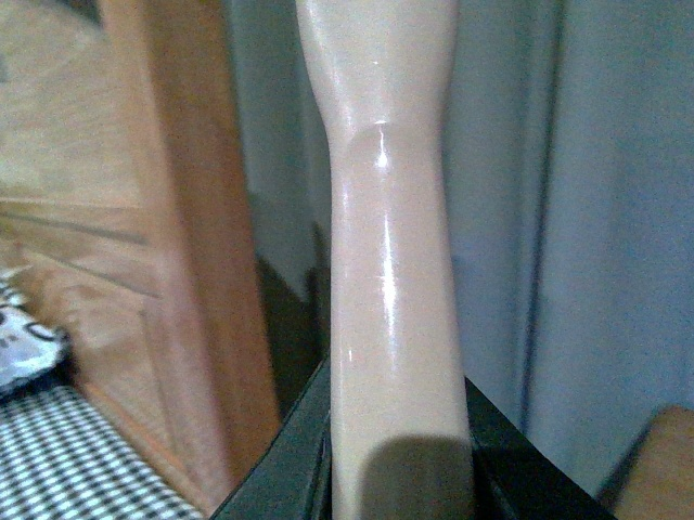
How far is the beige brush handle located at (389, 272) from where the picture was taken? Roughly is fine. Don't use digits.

Eight centimetres.

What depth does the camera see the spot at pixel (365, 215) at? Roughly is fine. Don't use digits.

Eight centimetres.

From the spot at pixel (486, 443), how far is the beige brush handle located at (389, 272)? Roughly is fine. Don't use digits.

Three centimetres.

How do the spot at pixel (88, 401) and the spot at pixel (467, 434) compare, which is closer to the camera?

The spot at pixel (467, 434).

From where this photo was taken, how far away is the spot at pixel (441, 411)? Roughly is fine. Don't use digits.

Seven centimetres.

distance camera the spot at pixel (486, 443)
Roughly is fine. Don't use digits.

Seven centimetres.

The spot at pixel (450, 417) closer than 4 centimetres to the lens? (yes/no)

No.

